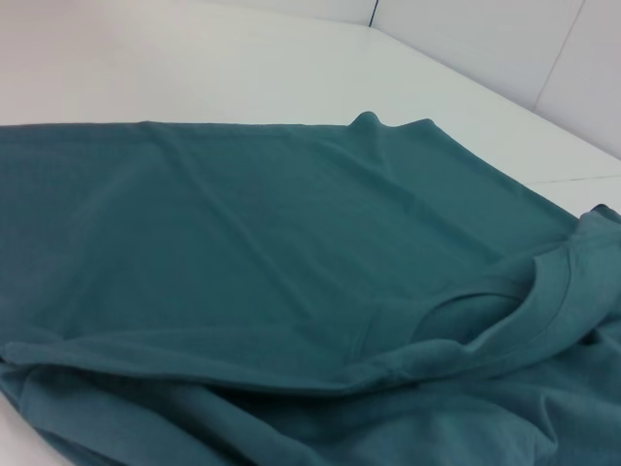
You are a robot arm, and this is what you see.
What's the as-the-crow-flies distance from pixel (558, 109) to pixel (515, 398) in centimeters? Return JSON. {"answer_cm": 69.5}
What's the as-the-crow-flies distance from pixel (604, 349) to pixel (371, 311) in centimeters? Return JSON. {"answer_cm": 14.3}
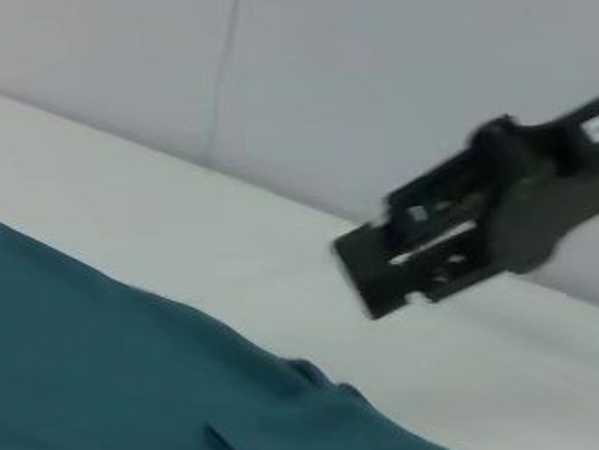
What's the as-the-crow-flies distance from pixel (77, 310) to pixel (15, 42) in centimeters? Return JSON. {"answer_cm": 56.2}
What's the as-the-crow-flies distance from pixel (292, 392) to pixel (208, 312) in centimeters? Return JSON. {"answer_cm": 12.9}
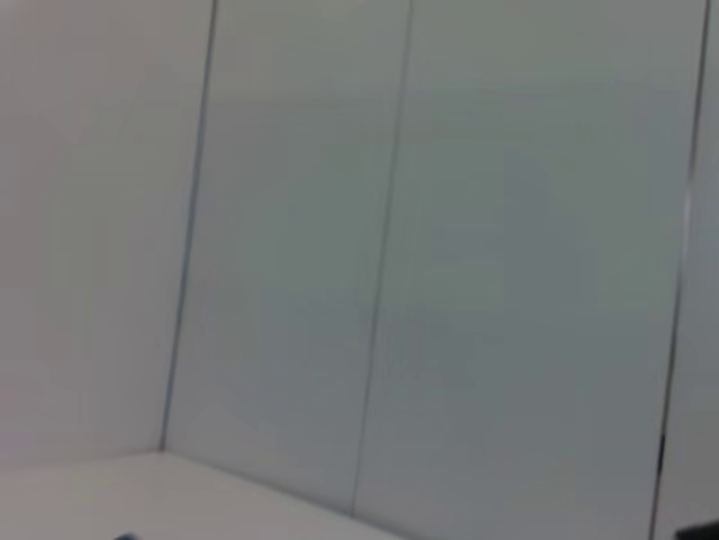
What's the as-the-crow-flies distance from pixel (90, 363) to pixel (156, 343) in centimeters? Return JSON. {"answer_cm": 12.1}
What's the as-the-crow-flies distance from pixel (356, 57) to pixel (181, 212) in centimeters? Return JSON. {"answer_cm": 38.2}
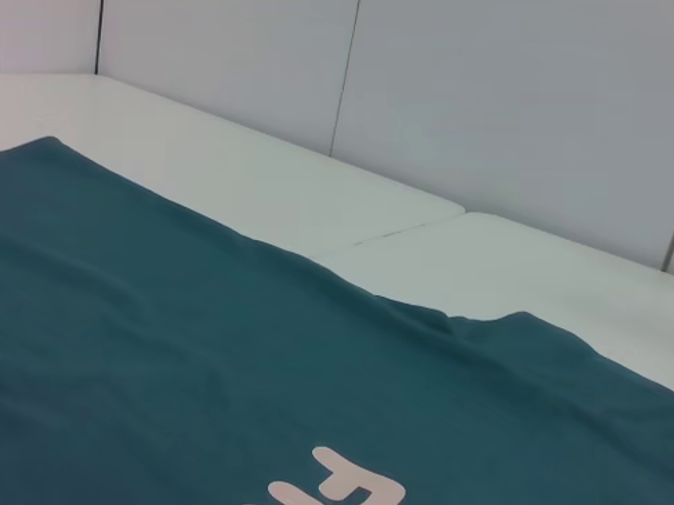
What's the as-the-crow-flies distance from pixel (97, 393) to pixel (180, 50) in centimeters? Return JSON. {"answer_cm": 75.2}
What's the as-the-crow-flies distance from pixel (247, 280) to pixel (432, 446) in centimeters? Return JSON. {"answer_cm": 19.8}
